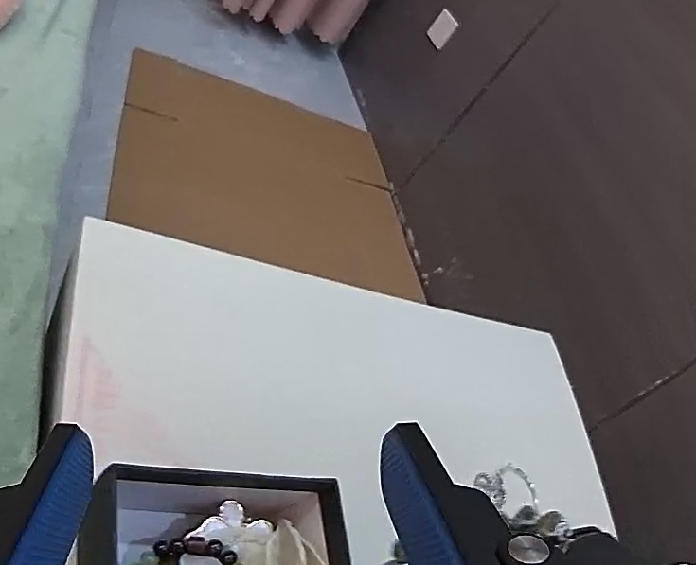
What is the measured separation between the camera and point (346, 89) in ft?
5.566

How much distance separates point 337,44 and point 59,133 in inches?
59.60

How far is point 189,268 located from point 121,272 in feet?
0.152

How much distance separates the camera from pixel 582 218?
3.138ft

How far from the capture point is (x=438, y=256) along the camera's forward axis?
1.250 metres

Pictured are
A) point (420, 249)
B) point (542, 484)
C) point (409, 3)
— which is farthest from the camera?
point (409, 3)

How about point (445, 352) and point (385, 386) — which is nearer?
point (385, 386)

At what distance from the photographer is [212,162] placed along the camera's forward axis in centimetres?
113.8

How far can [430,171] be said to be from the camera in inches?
52.40

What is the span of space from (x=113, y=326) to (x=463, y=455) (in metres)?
0.251

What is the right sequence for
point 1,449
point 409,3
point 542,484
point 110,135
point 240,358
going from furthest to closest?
point 409,3 → point 110,135 → point 542,484 → point 240,358 → point 1,449

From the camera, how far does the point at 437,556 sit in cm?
8.6

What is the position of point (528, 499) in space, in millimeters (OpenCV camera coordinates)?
(142, 161, 408)

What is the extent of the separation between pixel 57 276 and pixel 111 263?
35 mm

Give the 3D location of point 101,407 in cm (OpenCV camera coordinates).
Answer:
(-11.9, 6.2, 26.2)

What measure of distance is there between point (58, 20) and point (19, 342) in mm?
341

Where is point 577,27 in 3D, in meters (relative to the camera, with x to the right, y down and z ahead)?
(0.473, -0.490, 1.016)

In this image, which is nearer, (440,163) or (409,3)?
(440,163)

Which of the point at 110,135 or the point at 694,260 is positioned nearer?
the point at 694,260

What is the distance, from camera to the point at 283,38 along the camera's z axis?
170.2cm

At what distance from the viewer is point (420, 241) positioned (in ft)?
4.297

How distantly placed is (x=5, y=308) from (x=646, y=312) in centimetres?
84.8

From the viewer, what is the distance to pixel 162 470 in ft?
0.667
